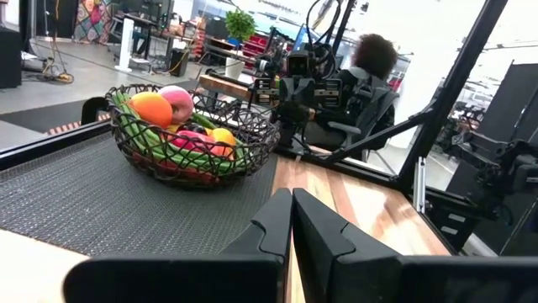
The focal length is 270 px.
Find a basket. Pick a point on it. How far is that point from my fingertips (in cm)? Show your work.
Where the fingertips would meet: pixel (296, 201), depth ≈ 11.0 cm
Basket: pixel (191, 167), depth ≈ 43.5 cm
Forward = object depth - fingertip depth = 43.5 - 11.0 = 32.5 cm
Right of the fingertips ≈ -13.7 cm
Down from the fingertips ≈ 0.4 cm
Distance = √(forward² + right² + down²) = √(32.5² + (-13.7)² + 0.4²) = 35.3 cm
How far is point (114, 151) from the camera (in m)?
0.496
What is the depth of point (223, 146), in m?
0.412
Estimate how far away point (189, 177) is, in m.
0.441
